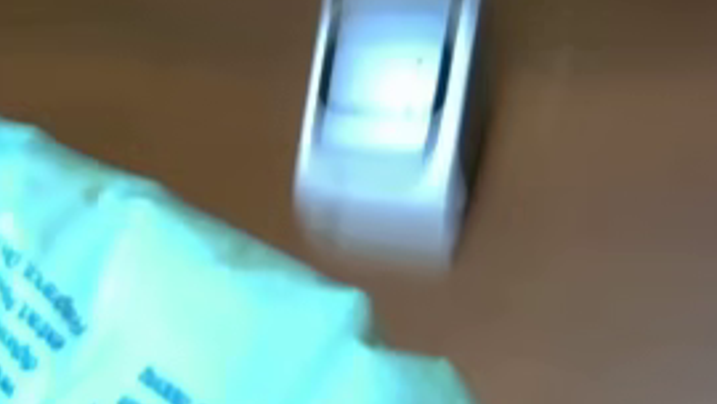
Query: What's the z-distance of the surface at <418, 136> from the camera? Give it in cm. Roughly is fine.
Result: 45 cm, roughly.
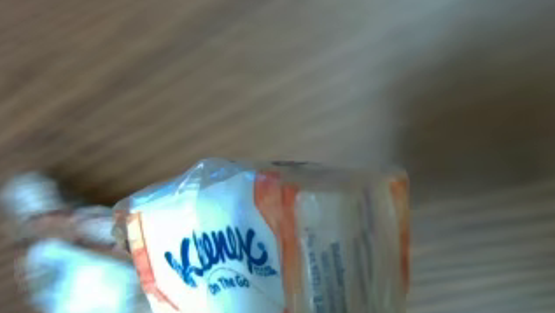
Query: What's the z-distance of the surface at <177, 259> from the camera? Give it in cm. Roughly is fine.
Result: 9 cm, roughly.
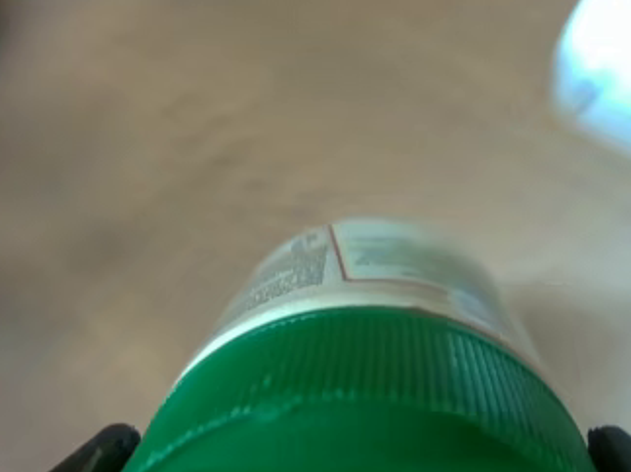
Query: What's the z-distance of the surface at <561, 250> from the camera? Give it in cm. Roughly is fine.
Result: 29 cm, roughly.
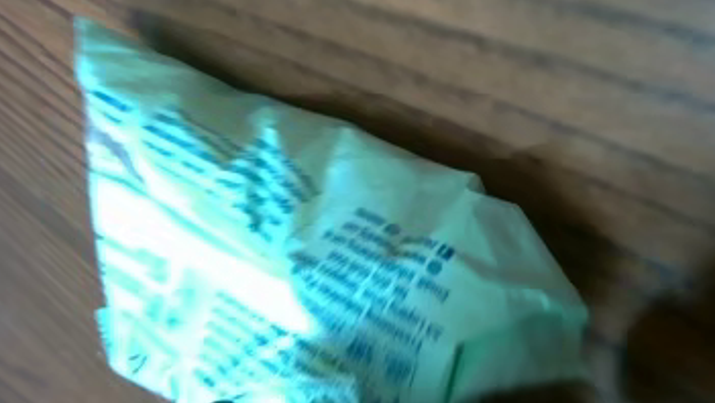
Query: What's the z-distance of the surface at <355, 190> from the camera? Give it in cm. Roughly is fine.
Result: 9 cm, roughly.
